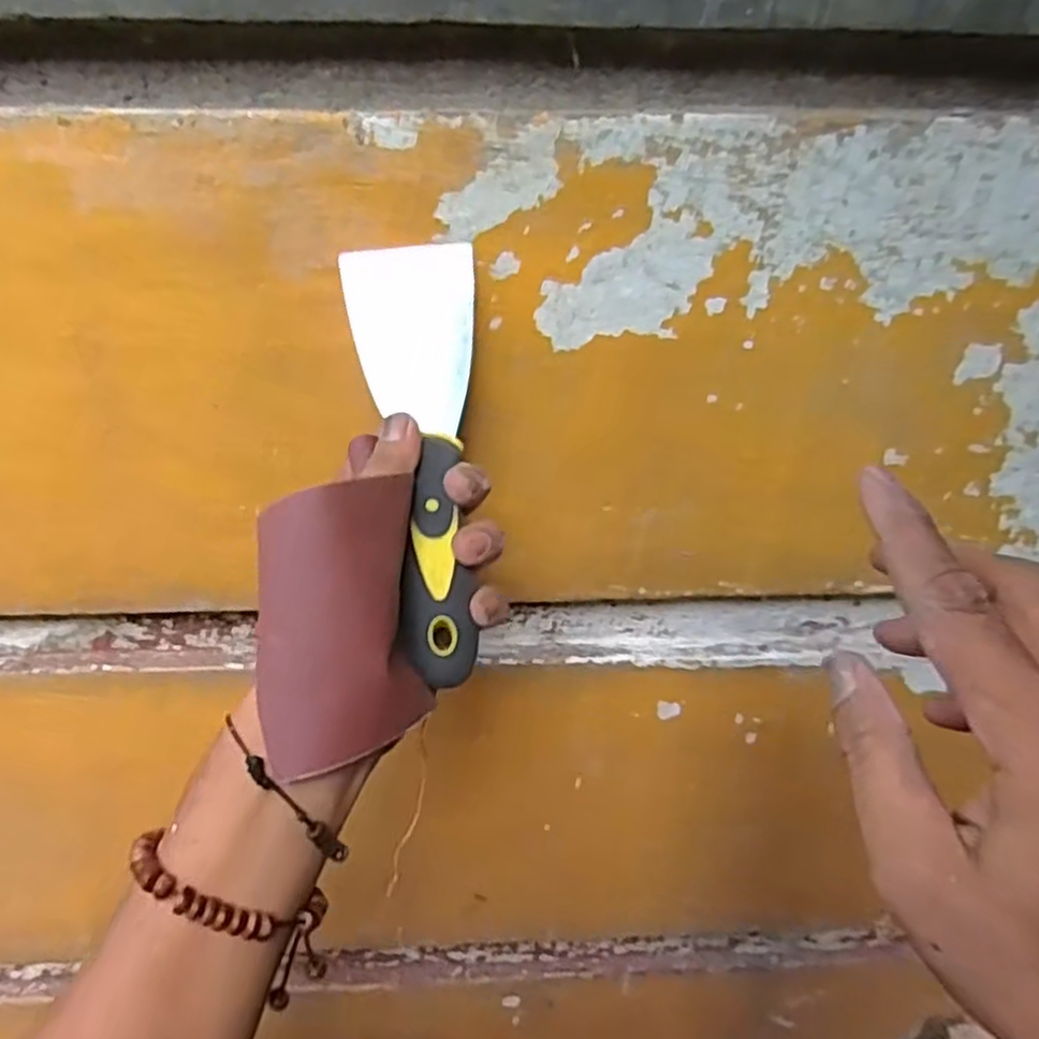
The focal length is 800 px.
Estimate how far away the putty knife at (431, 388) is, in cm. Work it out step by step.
Edges: (425, 244), (431, 690)
Physical size across the line of sight ≈ 19.8 cm
Size in pixels = sqrt((431 - 425)^2 + (690 - 244)^2) = 446 px
Depth = focal length * physical size / size in pixels = 800 * 19.8 / 446 = 35.5 cm
